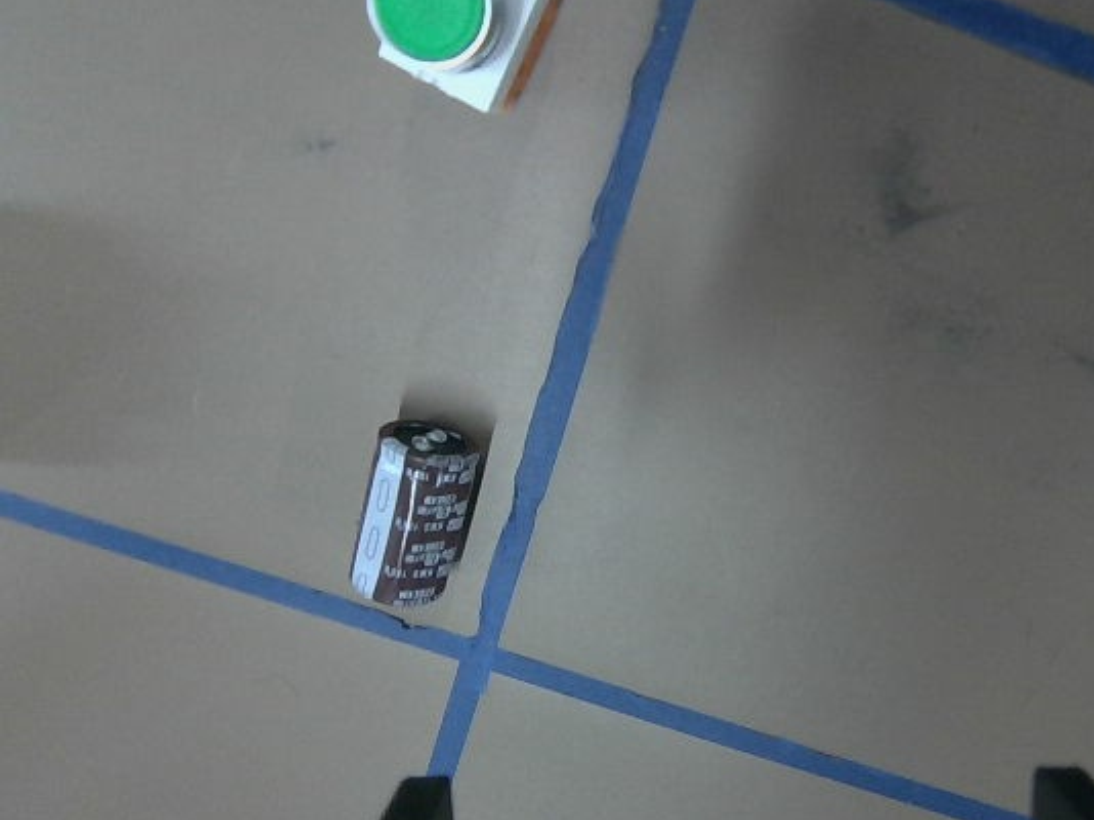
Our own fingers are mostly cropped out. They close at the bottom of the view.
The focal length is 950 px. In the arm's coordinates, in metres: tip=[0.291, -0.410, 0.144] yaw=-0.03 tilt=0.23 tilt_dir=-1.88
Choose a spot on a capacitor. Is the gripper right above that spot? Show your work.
Capacitor: pixel (414, 515)
Spot straight below the gripper: (730, 488)
Error right in the picture ≈ -0.091 m
Error up in the picture ≈ 0.001 m
Picture right, in the arm's axes = (cos(yaw), sin(yaw)) = (cos(-0.03), sin(-0.03)) = (1.000, -0.030)
Picture up, in the arm's axes = (-sin(yaw), cos(yaw)) = (0.030, 1.000)
Move = error right * picture right + error up * picture up = -0.091 * (1.000, -0.030) + 0.001 * (0.030, 1.000) = (-0.091, 0.004) m
Goal = tip + move = (0.291, -0.410) + (-0.091, 0.004) = (0.200, -0.406) m
Length of the move = sqrt((-0.091)^2 + 0.004^2) = 0.091 m
Lined up (within 0.02 m)? 0.091 >= 0.02, so no
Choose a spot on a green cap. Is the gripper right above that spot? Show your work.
Green cap: pixel (441, 9)
Spot straight below the gripper: (730, 488)
Error right in the picture ≈ -0.063 m
Error up in the picture ≈ 0.131 m
Picture right, in the arm's axes = (cos(yaw), sin(yaw)) = (cos(-0.03), sin(-0.03)) = (1.000, -0.030)
Picture up, in the arm's axes = (-sin(yaw), cos(yaw)) = (0.030, 1.000)
Move = error right * picture right + error up * picture up = -0.063 * (1.000, -0.030) + 0.131 * (0.030, 1.000) = (-0.059, 0.133) m
Goal = tip + move = (0.291, -0.410) + (-0.059, 0.133) = (0.232, -0.277) m
Length of the move = sqrt((-0.059)^2 + 0.133^2) = 0.145 m
Lined up (within 0.02 m)? 0.145 >= 0.02, so no
